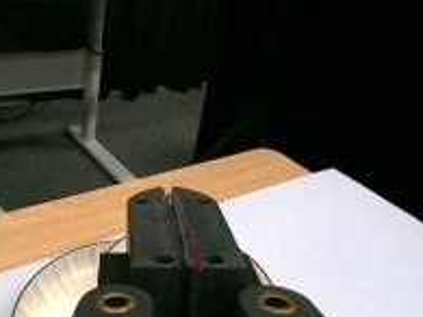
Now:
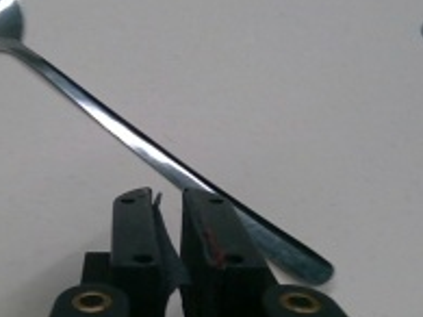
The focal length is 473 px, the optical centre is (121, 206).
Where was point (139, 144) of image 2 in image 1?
out of view
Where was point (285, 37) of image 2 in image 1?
out of view
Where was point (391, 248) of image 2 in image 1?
out of view
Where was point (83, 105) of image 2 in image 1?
out of view
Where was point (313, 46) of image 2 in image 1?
out of view
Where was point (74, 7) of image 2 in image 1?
out of view
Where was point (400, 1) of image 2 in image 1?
out of view
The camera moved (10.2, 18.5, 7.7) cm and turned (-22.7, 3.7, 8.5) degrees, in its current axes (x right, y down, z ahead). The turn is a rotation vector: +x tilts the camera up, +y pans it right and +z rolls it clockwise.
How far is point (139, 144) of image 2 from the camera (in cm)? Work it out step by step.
Same point in image 1: out of view, so can't triangulate
Depth by eye ~ 15.7 cm
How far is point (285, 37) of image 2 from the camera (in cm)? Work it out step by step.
Same point in image 1: out of view, so can't triangulate
Depth by eye ~ 19.2 cm
